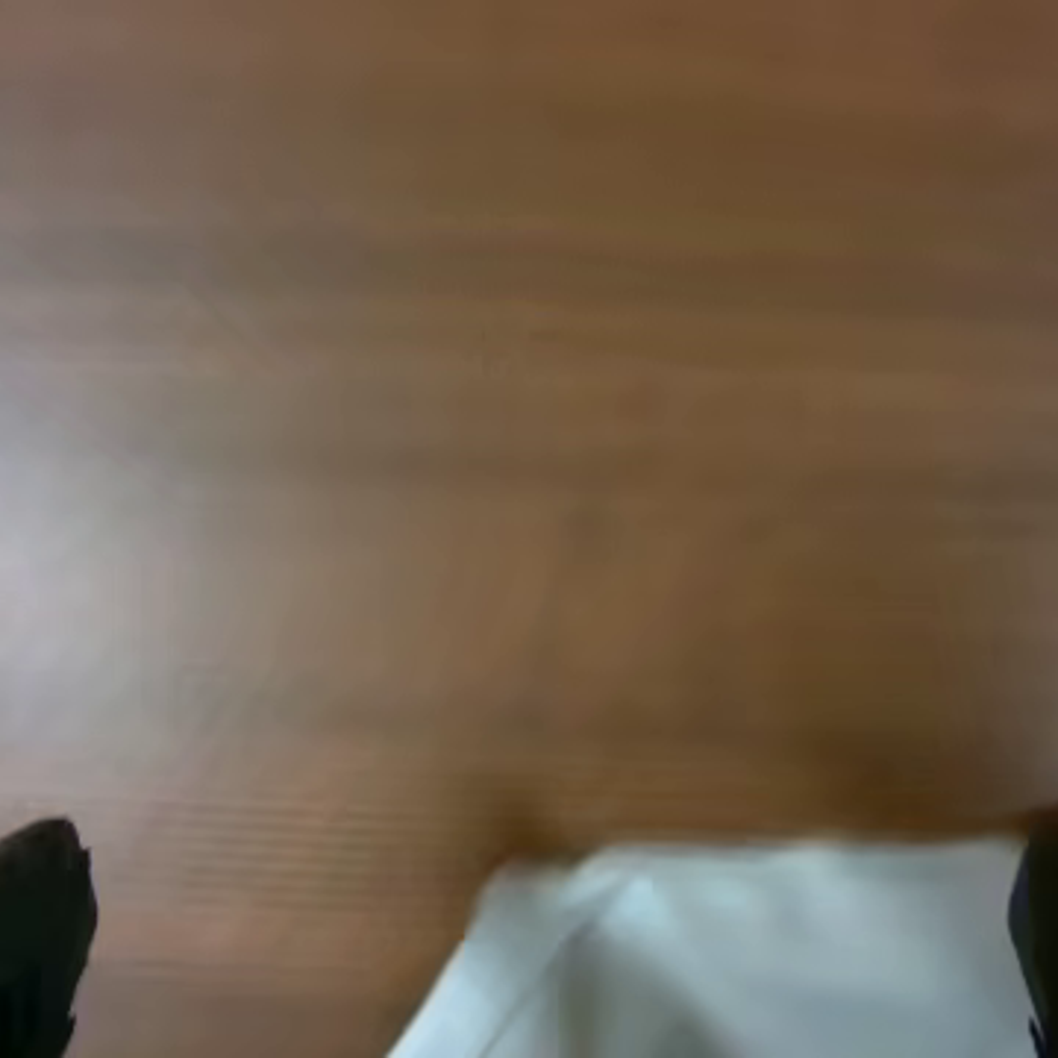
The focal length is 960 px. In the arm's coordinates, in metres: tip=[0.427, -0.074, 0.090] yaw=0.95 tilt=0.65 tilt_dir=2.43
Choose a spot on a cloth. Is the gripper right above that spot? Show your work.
Cloth: at (815, 950)
Where the gripper would land: (519, 793)
Offset right in the picture ≈ 0.060 m
Offset up in the picture ≈ -0.031 m
Picture right, in the arm's axes = (cos(yaw), sin(yaw)) = (cos(0.95), sin(0.95)) = (0.582, 0.813)
Picture up, in the arm's axes = (-sin(yaw), cos(yaw)) = (-0.813, 0.582)
Move = offset right × picture right + offset up × picture up = 0.060 × (0.582, 0.813) + (-0.031) × (-0.813, 0.582) = (0.060, 0.031) m
Goal = tip + move = (0.427, -0.074) + (0.060, 0.031) = (0.487, -0.043) m
Length of the move = √(0.060² + 0.031²) = 0.068 m
Lined up (within 0.02 m)? 0.068 ≥ 0.02, so no
